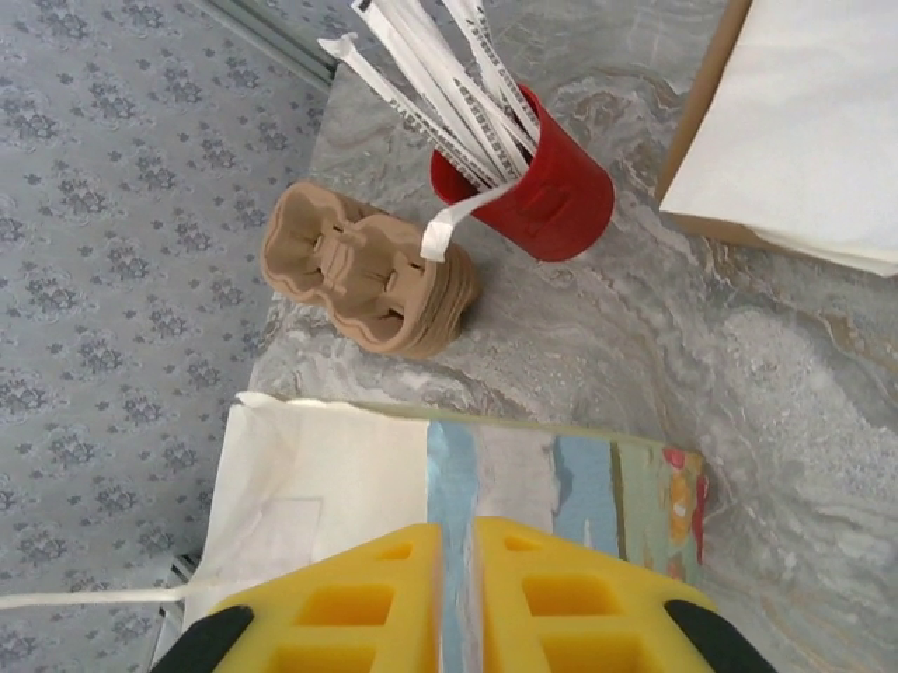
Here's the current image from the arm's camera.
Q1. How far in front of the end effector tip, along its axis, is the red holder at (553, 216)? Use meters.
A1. approx. 0.318 meters

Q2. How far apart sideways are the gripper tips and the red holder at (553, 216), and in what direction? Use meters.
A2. right: 0.073 meters

